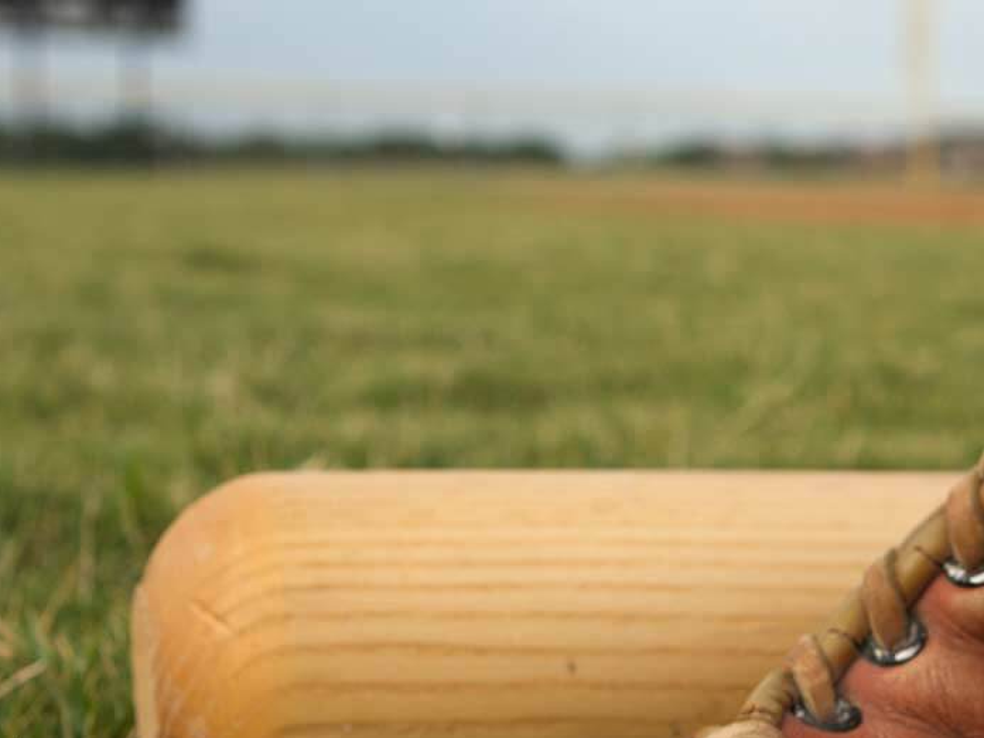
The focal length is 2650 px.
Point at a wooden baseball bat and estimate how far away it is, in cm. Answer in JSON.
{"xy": [479, 624], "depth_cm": 44.1}
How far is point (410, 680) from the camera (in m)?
0.43
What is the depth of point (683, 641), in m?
0.45
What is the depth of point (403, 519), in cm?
45.6
